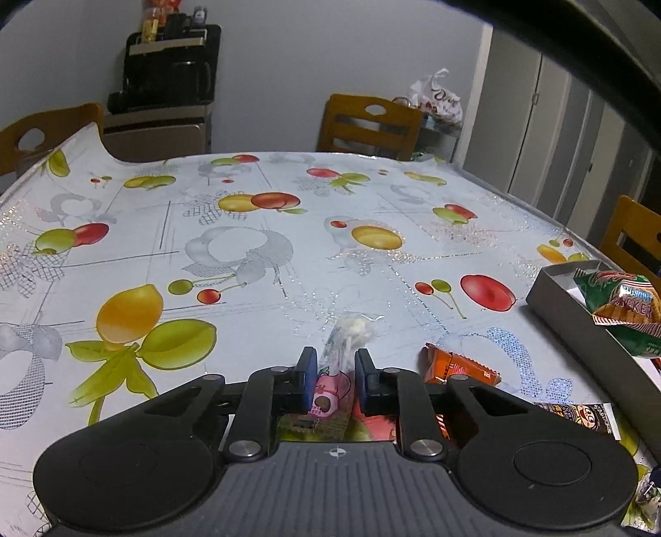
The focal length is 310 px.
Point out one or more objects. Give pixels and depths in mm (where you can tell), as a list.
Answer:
- slim clear-wrapped candy stick [338,364]
- fruit-print tablecloth [248,256]: 262 mm

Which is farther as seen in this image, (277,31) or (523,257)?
(277,31)

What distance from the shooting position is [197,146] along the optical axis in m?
0.863

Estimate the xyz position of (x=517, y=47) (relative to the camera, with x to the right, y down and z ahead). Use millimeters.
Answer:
(1497, -1951, 1652)

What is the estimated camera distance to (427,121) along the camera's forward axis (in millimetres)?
1200

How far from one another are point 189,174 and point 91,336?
353 millimetres

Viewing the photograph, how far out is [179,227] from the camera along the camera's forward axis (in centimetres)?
28.8

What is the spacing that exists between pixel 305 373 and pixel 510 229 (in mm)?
443

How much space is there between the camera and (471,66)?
127.8 centimetres

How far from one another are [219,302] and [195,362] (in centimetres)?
5.5

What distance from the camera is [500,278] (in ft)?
0.970

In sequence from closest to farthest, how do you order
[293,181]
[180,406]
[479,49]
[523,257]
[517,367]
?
1. [180,406]
2. [517,367]
3. [523,257]
4. [293,181]
5. [479,49]

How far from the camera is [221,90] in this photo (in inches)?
42.25

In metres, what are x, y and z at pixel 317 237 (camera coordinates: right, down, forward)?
(-0.019, -0.045, 0.307)

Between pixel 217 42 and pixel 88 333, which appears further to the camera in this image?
pixel 217 42

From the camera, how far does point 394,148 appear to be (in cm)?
125.2

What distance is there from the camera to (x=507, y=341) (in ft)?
0.704

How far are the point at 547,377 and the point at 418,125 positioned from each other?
1225mm
